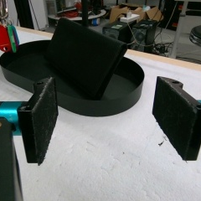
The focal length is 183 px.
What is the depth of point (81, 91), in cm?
31.4
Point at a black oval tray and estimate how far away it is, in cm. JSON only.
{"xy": [81, 107], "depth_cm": 25.7}
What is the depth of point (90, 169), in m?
0.20
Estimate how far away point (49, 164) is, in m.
0.20
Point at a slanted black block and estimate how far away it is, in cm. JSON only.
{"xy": [85, 54], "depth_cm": 30.5}
